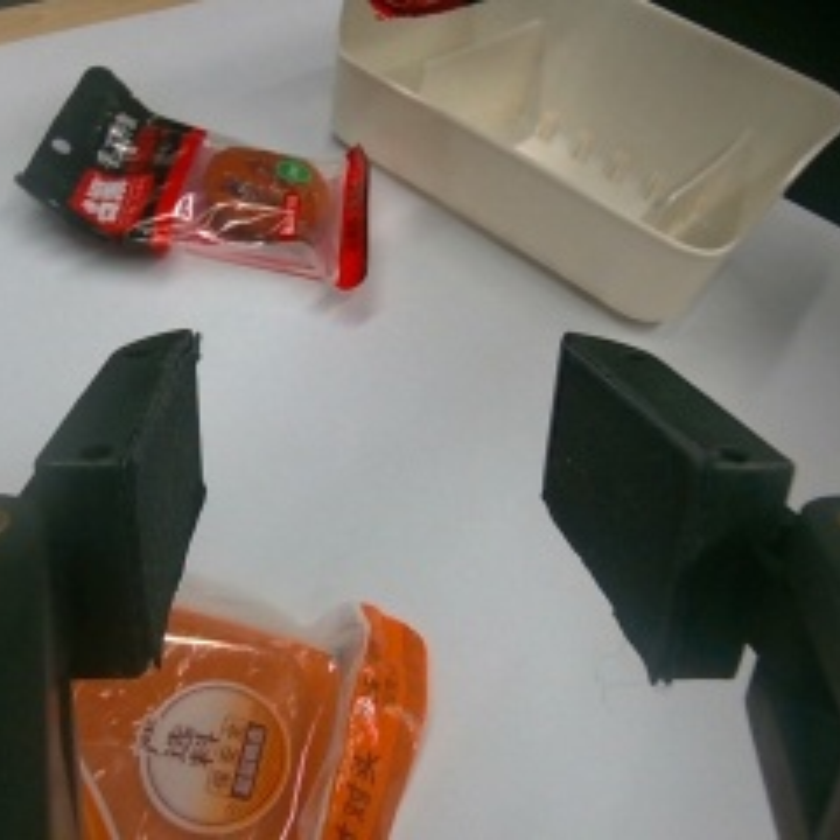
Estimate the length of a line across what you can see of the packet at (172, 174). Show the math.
Actual size ~ 15.1 cm
Endpoints: (46, 135), (367, 236)
Apparent size = sqrt((367 - 46)**2 + (236 - 135)**2) = 337 px
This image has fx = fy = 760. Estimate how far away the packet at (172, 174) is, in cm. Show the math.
Depth = focal length * actual size / apparent size = 760 * 15.1 / 337 = 34.1 cm
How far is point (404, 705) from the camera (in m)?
0.213
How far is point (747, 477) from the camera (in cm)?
7.6
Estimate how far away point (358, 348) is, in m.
0.321
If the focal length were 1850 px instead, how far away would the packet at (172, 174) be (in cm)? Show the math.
Depth = focal length * actual size / apparent size = 1850 * 15.1 / 337 = 82.9 cm
